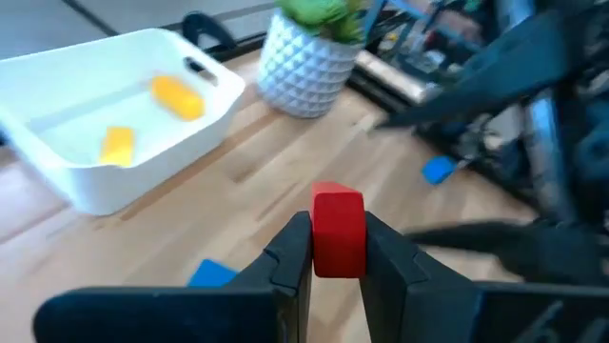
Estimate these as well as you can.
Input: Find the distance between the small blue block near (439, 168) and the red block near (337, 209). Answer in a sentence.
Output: In the real scene, the small blue block near (439, 168) and the red block near (337, 209) are separated by 43.0 centimetres, point to point.
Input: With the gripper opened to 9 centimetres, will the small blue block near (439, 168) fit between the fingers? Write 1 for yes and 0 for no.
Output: 1
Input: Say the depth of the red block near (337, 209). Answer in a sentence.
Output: The z-distance from the camera to the red block near (337, 209) is 9.2 centimetres.
